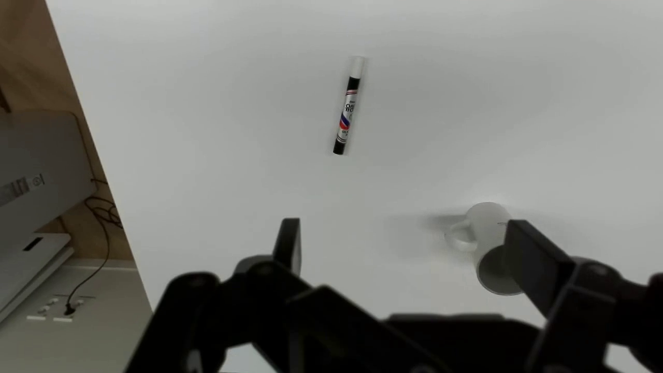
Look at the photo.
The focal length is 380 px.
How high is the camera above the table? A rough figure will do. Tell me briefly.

The camera is at 0.55 metres.

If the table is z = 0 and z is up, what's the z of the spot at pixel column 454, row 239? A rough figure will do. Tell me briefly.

It's 0.09 metres up.

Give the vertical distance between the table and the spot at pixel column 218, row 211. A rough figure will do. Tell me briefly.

Its height is 0.00 metres.

